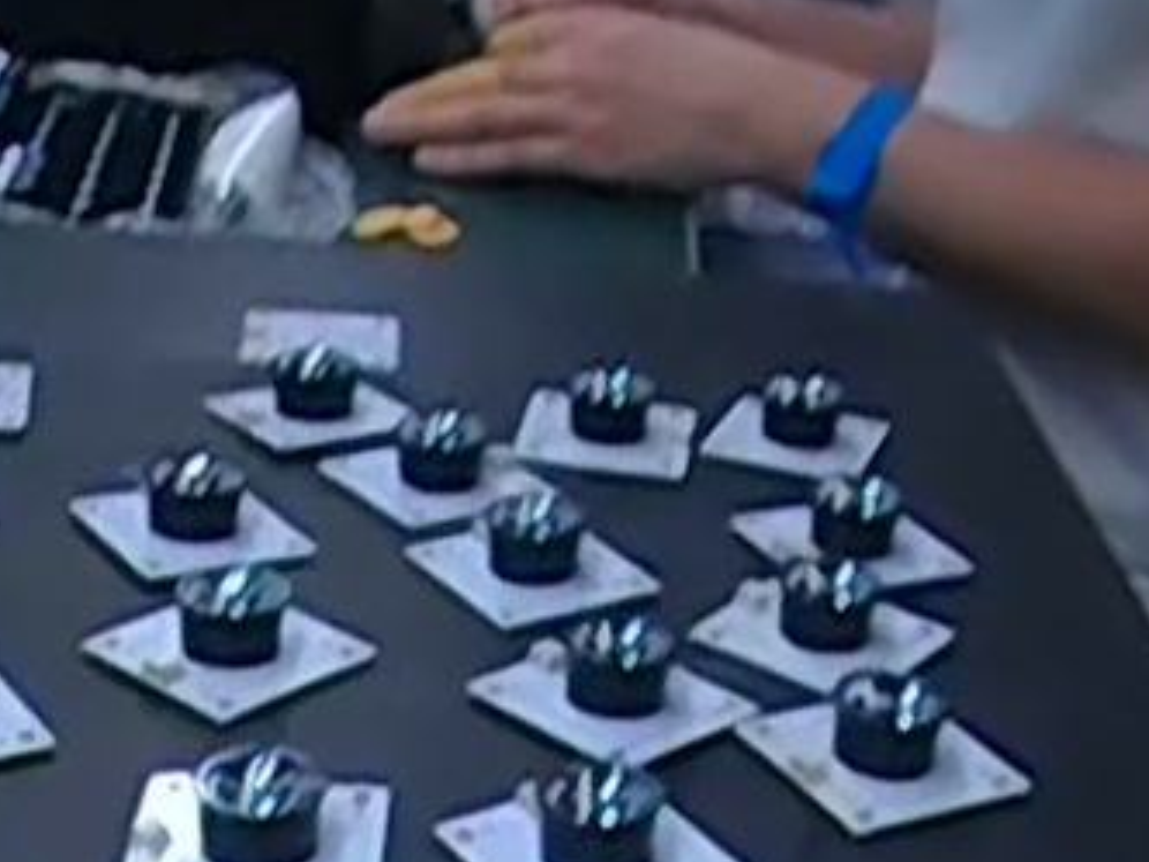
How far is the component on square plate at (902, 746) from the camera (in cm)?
48.2
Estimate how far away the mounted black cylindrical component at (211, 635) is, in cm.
49.5
